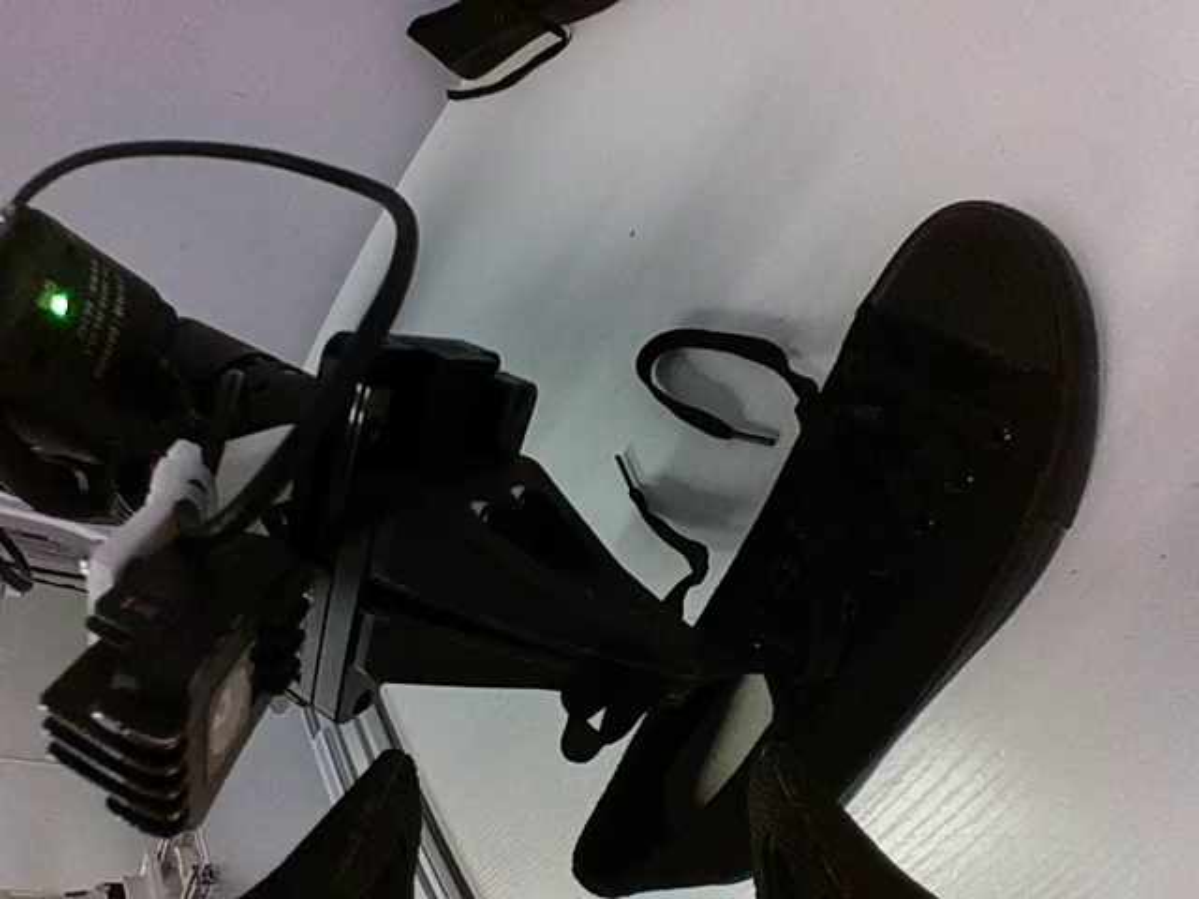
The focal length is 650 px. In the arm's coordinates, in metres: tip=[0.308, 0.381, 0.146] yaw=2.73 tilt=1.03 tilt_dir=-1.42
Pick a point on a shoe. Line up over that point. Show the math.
Shoe: at (926, 497)
Spot straight below the gripper: (836, 718)
Error right in the image ≈ 0.034 m
Error up in the image ≈ 0.059 m
Image right, in the arm's axes = (cos(yaw), sin(yaw)) = (cos(2.73), sin(2.73)) = (-0.916, 0.400)
Image up, in the arm's axes = (-sin(yaw), cos(yaw)) = (-0.400, -0.916)
Move = error right × image right + error up × image up = 0.034 × (-0.916, 0.400) + 0.059 × (-0.400, -0.916) = (-0.055, -0.040) m
Target = tip + move = (0.308, 0.381) + (-0.055, -0.040) = (0.253, 0.341) m
Distance to move = √((-0.055)² + (-0.040)²) = 0.068 m
Lined up before the move (within 0.02 m)? 0.068 ≥ 0.02, so no
